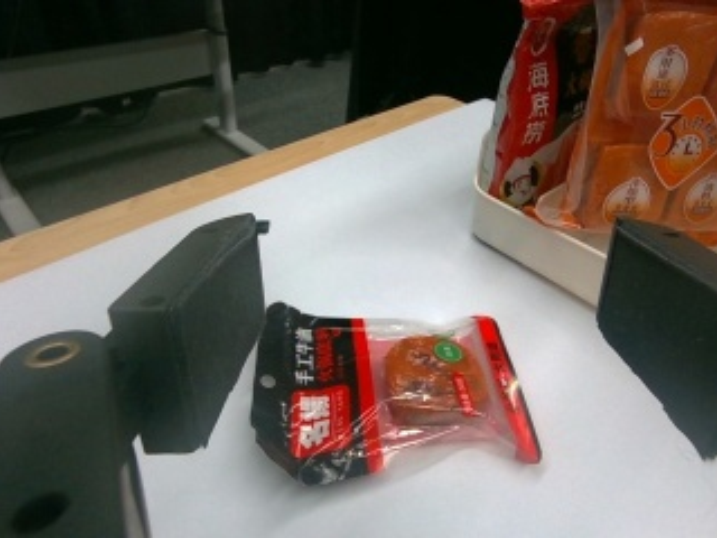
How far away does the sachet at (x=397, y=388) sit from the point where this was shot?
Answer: It's about 27 cm away.
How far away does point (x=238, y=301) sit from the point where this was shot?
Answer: It's about 10 cm away.
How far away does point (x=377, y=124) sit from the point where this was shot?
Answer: It's about 62 cm away.
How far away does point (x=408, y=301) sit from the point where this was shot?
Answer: It's about 35 cm away.
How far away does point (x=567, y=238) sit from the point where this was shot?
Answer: It's about 33 cm away.
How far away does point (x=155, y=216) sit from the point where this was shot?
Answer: It's about 43 cm away.
